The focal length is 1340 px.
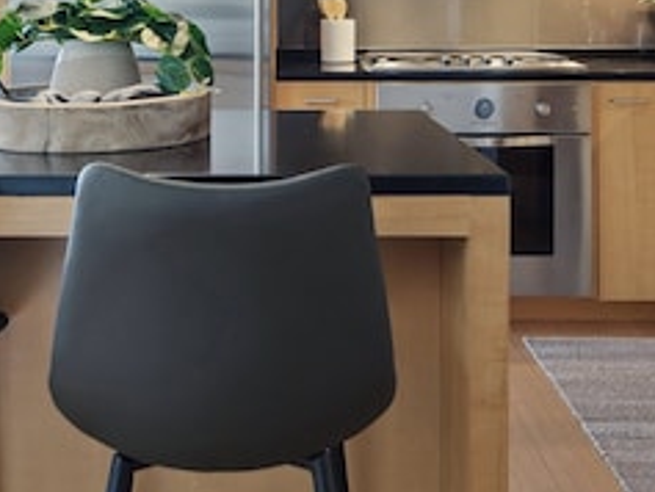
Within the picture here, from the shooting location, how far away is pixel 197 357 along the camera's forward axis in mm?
1551

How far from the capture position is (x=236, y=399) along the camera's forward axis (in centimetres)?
156

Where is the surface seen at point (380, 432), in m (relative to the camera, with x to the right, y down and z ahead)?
(0.08, 0.29, 2.10)

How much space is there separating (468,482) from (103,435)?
521mm

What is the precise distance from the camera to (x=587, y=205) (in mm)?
4654

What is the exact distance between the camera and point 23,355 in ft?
6.79

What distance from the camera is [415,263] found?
6.74 feet

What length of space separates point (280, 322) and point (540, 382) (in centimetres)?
256

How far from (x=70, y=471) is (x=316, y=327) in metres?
0.70

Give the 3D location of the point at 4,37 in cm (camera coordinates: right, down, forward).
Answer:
(-51, -33, 210)

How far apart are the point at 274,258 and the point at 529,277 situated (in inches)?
129

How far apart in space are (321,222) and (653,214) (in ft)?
10.8

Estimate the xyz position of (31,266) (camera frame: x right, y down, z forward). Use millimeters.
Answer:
(-454, 32, 2049)

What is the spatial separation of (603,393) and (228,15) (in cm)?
171

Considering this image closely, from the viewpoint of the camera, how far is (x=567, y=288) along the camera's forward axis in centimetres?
473

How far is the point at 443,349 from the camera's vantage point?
6.74 feet

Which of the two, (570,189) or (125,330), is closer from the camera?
(125,330)

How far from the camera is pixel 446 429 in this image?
2058mm

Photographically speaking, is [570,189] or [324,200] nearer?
[324,200]

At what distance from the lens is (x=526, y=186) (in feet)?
15.2
